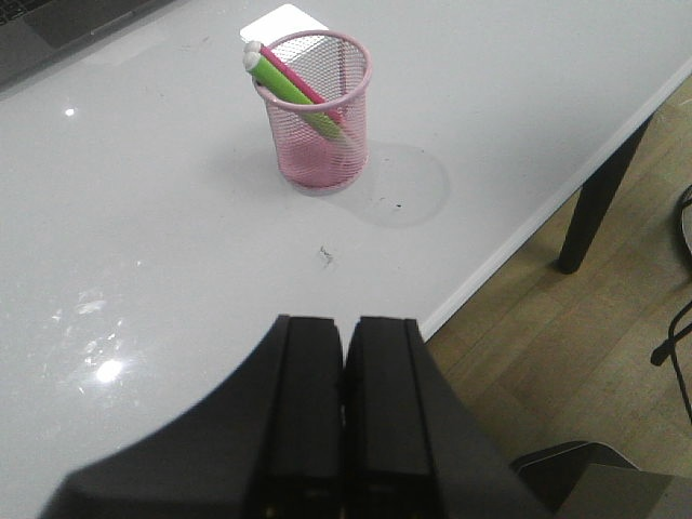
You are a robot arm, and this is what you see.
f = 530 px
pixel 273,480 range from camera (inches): 2.8
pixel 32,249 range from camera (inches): 17.3
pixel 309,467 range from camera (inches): 2.8
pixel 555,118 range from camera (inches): 19.2
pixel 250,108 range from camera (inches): 20.4
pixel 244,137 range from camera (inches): 19.5
